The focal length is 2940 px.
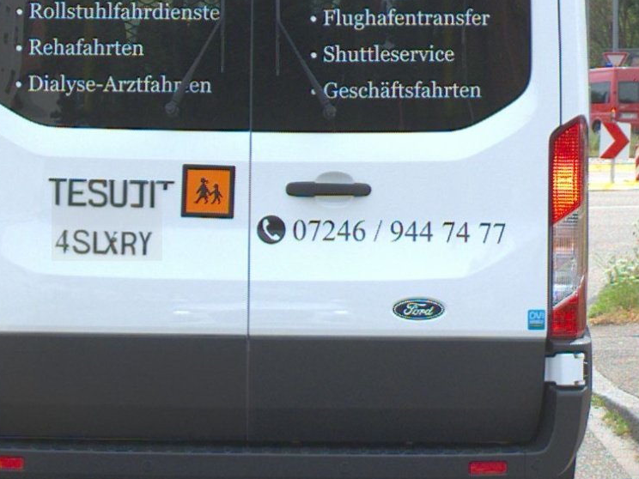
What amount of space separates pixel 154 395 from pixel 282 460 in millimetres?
395

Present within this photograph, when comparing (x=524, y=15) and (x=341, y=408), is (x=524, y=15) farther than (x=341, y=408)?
Yes

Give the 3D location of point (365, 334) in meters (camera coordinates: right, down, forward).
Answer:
(0.12, 0.25, 7.94)

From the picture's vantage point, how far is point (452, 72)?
316 inches

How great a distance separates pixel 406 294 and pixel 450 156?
389 millimetres

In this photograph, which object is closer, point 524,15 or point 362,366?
point 362,366

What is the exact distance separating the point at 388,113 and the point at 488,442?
0.93m

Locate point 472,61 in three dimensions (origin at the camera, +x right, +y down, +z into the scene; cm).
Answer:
(42, -48, 806)

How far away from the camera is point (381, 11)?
797cm

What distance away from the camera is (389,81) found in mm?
7983

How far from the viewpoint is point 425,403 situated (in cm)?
796

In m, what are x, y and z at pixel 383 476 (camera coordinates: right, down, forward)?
(0.17, 0.64, 7.96)

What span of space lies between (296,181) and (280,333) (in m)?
0.41

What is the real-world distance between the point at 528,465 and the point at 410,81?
1.10 meters

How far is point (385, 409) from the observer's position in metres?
7.99

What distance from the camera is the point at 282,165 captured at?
796 centimetres

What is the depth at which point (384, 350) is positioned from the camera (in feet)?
26.0

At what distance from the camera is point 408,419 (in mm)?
7996

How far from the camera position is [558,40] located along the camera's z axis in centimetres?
792

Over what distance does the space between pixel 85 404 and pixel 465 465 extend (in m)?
1.05
